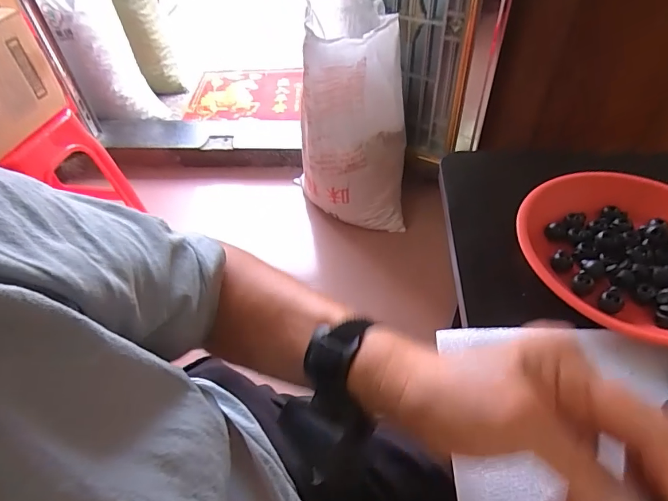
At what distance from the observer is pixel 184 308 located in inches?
10.98

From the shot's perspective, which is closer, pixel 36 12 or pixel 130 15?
pixel 36 12

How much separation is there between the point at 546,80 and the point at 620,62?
0.787 feet

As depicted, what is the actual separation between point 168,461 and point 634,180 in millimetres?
450

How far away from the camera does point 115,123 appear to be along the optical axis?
73.08 inches

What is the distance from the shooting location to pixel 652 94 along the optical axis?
54.95 inches

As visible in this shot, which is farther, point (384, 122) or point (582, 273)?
point (384, 122)

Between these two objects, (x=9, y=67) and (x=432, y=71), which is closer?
(x=9, y=67)

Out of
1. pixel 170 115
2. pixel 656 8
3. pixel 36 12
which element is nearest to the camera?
pixel 656 8

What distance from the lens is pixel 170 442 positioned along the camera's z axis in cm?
21.8

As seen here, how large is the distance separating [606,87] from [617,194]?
4.538ft

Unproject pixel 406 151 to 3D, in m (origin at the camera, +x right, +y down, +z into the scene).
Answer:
(0.250, -0.336, 1.468)

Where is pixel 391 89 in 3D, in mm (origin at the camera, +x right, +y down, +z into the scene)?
(165, -451, 1217)

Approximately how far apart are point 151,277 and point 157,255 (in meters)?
0.019

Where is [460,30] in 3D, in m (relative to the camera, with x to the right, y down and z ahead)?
(0.340, -0.587, 1.153)

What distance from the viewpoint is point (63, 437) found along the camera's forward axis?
0.169m

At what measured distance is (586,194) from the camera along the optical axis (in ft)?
1.327

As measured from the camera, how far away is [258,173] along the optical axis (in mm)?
1779

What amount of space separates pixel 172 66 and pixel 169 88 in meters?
0.118

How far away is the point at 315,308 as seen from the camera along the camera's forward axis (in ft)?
0.972

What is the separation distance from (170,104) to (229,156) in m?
0.602

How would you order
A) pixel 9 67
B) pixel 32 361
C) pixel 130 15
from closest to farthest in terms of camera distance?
pixel 32 361 → pixel 9 67 → pixel 130 15

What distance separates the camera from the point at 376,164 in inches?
52.04
